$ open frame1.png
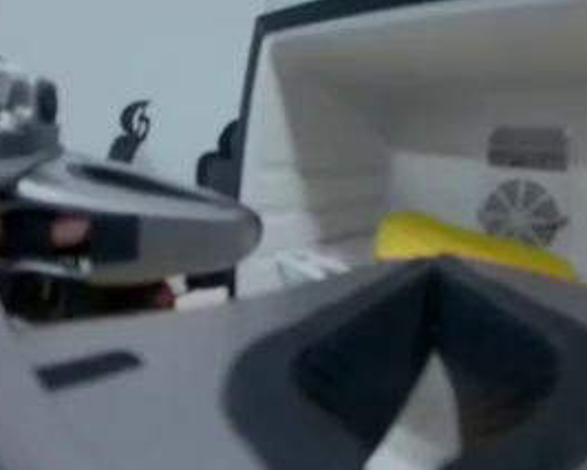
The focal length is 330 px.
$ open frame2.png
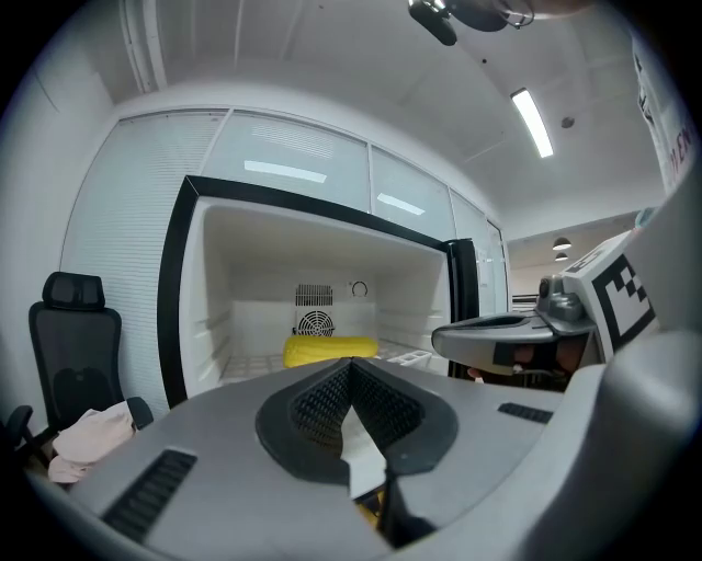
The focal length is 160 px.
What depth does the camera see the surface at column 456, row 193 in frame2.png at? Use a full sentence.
The distance from the camera to the surface at column 456, row 193 in frame2.png is 1.712 meters.
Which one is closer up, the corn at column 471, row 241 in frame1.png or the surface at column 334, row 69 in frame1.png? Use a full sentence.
From the camera's viewpoint, the closer of the corn at column 471, row 241 in frame1.png and the surface at column 334, row 69 in frame1.png is the corn at column 471, row 241 in frame1.png.
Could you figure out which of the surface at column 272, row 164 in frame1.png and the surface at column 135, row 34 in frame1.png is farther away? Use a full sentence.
Comparing how far the surface at column 272, row 164 in frame1.png and the surface at column 135, row 34 in frame1.png are from the camera, the farther is the surface at column 135, row 34 in frame1.png.
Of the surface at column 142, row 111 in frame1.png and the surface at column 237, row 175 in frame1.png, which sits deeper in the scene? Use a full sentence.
For the surface at column 142, row 111 in frame1.png versus the surface at column 237, row 175 in frame1.png, the deeper object is the surface at column 142, row 111 in frame1.png.
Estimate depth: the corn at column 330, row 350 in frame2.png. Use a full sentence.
The corn at column 330, row 350 in frame2.png is at a depth of 0.206 meters.
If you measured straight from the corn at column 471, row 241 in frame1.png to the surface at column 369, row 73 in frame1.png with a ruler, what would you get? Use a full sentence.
Going straight from the corn at column 471, row 241 in frame1.png to the surface at column 369, row 73 in frame1.png covers 0.183 meters.
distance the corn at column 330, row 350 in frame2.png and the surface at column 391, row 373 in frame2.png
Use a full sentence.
The straight-line distance between the corn at column 330, row 350 in frame2.png and the surface at column 391, row 373 in frame2.png is 0.139 meters.
